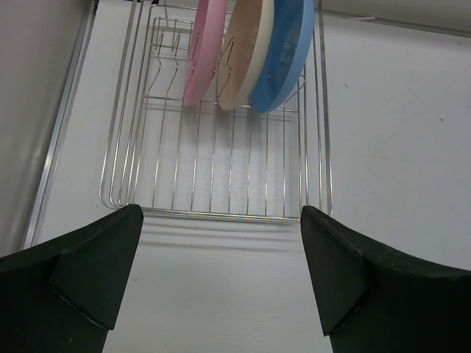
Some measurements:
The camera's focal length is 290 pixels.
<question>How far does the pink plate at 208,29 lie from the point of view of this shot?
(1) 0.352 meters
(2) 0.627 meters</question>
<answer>1</answer>
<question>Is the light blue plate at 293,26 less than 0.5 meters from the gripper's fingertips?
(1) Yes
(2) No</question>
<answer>1</answer>
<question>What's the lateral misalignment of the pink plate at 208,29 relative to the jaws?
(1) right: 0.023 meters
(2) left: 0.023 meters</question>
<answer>2</answer>
